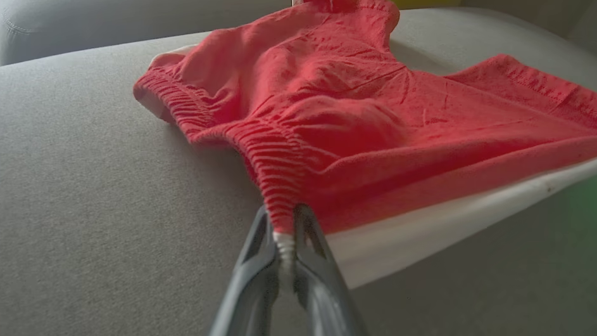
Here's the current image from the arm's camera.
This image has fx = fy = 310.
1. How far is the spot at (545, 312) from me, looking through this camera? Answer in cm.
18.3
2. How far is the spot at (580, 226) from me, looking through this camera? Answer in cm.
22.7
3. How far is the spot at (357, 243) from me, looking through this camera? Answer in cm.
12.4
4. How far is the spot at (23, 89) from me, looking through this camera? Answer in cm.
24.5
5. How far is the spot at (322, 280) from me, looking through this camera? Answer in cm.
7.6
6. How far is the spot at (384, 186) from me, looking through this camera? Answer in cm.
15.3
